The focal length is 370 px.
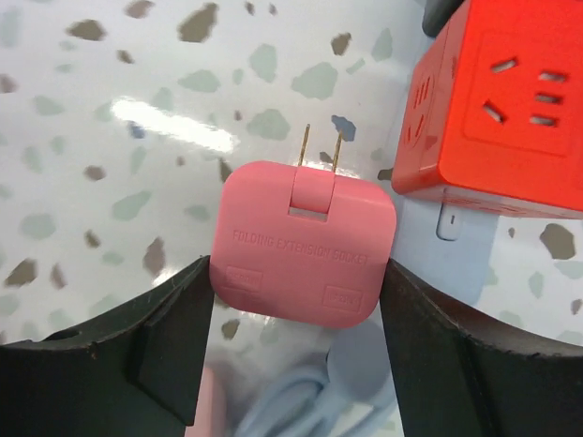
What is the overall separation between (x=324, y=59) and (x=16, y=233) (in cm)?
18.9

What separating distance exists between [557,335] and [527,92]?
15.2 cm

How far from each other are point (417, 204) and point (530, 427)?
0.118m

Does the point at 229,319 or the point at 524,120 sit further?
the point at 229,319

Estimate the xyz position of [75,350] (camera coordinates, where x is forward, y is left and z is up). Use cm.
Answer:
(5.9, 3.4, -2.1)

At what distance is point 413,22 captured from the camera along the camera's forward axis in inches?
7.34

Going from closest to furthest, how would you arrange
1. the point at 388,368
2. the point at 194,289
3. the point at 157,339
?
the point at 157,339 < the point at 194,289 < the point at 388,368

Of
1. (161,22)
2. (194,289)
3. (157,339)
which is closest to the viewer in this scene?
(157,339)

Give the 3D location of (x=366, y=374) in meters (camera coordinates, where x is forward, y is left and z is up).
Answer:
(0.168, -0.035, -0.072)

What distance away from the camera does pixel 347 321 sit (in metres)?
0.138

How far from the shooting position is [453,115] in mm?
104

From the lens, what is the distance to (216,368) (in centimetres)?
19.9

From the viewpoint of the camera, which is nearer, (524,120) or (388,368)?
(524,120)

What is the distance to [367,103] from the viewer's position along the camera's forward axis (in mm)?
189

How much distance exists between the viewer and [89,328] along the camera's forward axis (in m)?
0.081

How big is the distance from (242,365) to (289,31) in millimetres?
177

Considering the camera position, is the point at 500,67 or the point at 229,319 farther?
the point at 229,319

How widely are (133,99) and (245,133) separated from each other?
0.201 ft

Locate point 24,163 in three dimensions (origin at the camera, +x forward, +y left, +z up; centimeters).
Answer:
(19.9, 14.2, 2.9)

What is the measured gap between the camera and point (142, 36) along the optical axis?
193mm

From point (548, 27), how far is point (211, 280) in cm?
13.3

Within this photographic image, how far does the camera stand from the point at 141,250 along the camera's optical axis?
198 millimetres

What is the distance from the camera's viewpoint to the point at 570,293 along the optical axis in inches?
7.43
